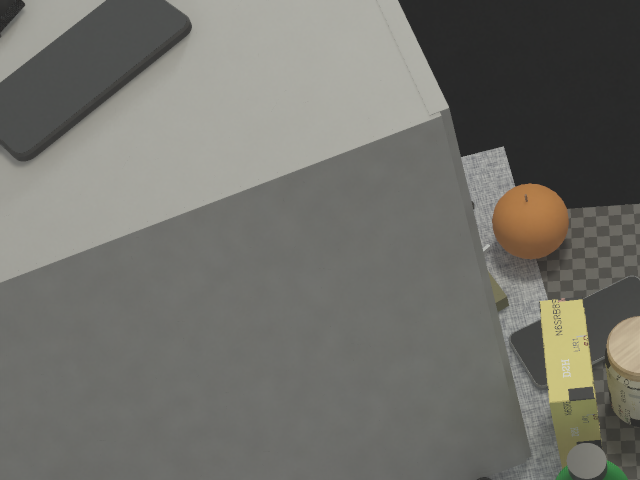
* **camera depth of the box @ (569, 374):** 41.6 inches
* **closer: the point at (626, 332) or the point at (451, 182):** the point at (451, 182)
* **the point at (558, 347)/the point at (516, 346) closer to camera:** the point at (558, 347)
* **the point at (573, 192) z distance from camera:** 71.3 inches
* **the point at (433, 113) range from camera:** 31.6 inches
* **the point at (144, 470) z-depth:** 40.6 inches
